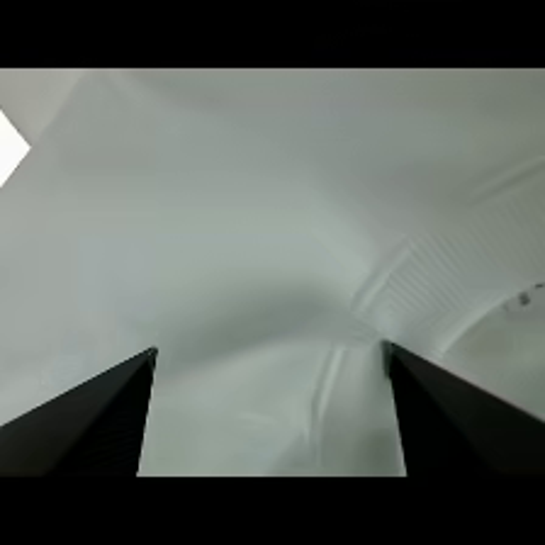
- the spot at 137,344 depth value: 232 mm
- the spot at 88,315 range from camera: 225 mm
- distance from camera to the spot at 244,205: 223 mm
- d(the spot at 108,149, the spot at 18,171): 32 mm
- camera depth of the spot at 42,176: 207 mm
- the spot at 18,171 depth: 204 mm
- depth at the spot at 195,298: 230 mm
